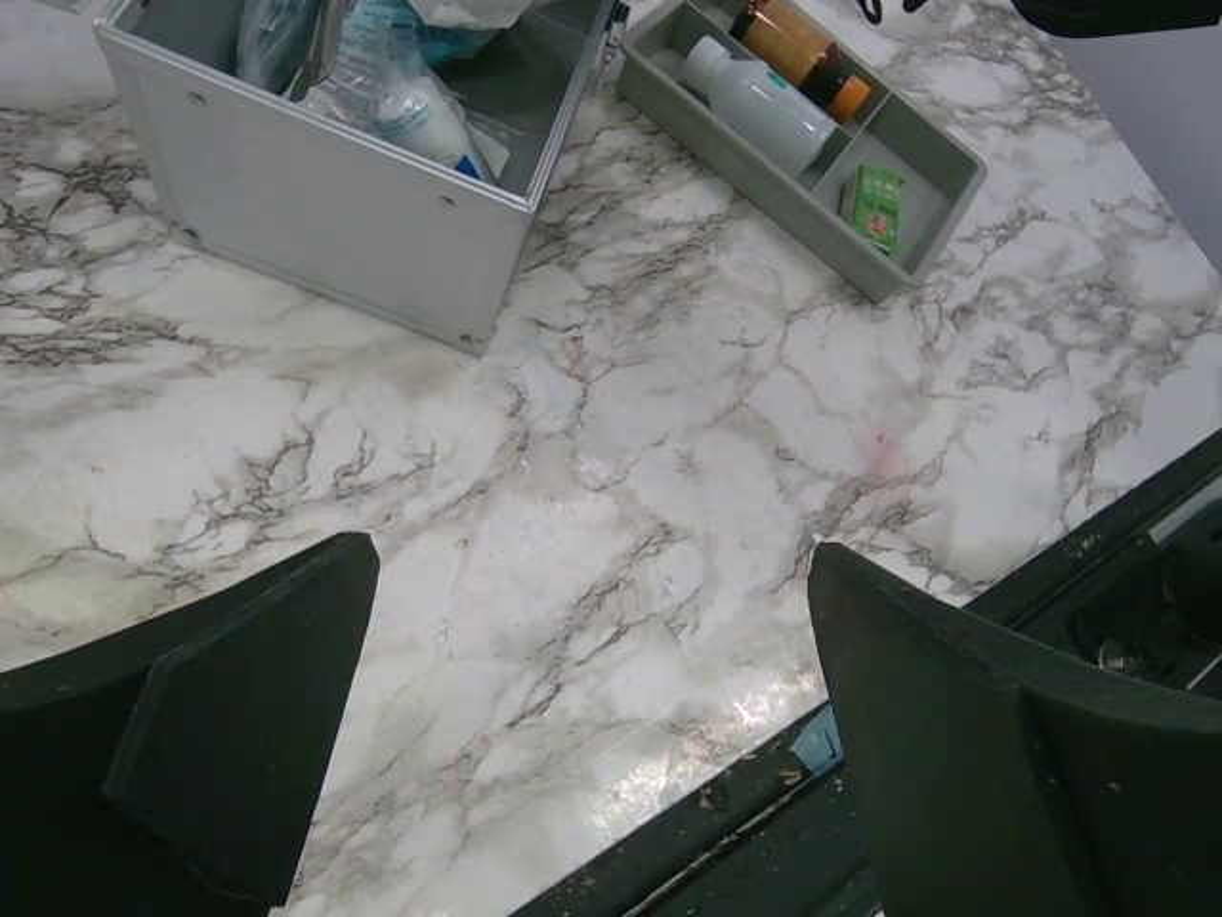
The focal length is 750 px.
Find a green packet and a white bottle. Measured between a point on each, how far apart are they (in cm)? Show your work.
Green packet: pixel (871, 190), depth ≈ 48.4 cm
White bottle: pixel (749, 96), depth ≈ 45.4 cm
Gap in the image plane ≈ 9.7 cm
Depth gap = 48.4 - 45.4 = 3.0 cm
Distance = sqrt(gap in the image plane^2 + depth gap^2) = sqrt(9.7^2 + 3.0^2) = 10.2 cm
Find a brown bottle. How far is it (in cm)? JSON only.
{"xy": [778, 33], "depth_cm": 48.1}
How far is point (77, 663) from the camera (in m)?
0.083
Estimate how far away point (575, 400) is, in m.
0.393
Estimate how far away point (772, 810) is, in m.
0.358
